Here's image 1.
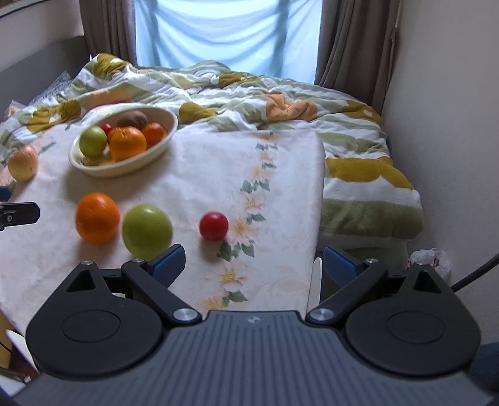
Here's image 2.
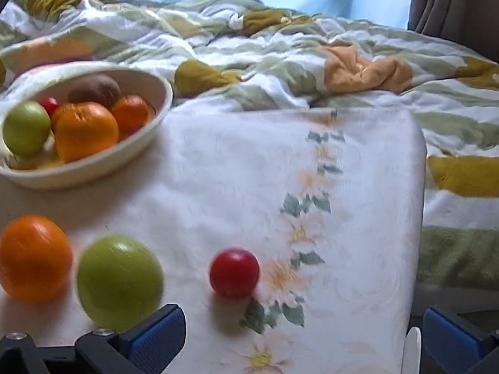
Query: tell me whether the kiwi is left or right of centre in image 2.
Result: left
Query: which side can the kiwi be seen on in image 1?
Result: left
